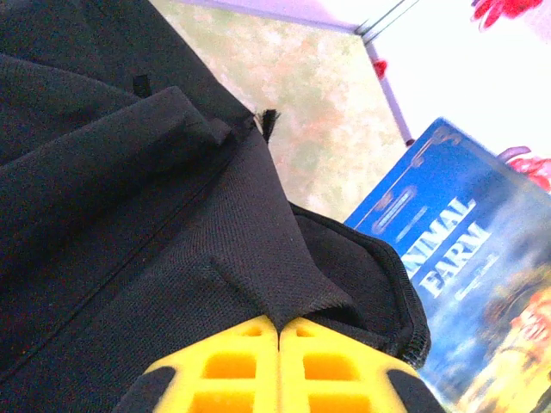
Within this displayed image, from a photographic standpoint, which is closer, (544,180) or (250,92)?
(250,92)

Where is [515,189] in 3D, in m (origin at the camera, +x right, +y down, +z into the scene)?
(0.154, -0.011, 0.216)

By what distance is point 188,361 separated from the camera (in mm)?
66

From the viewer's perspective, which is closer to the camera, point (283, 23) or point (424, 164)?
point (424, 164)

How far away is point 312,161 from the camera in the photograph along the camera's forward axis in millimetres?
454

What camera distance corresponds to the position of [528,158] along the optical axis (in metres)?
0.536

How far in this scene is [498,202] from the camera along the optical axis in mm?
217

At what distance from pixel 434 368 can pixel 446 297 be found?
45mm

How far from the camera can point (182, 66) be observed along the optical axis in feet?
0.845

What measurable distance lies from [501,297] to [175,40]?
0.958ft

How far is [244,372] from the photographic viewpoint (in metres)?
0.072

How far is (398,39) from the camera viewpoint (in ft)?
2.109

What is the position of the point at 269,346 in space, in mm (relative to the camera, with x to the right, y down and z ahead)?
(-1, 30, 72)

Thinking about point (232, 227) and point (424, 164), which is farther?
point (424, 164)

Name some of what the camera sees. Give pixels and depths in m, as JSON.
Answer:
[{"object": "blue book", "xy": [465, 267], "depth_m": 0.216}]

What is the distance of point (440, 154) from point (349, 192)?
0.254 m

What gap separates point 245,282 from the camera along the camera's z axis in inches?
3.75

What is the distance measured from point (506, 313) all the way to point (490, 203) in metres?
0.070
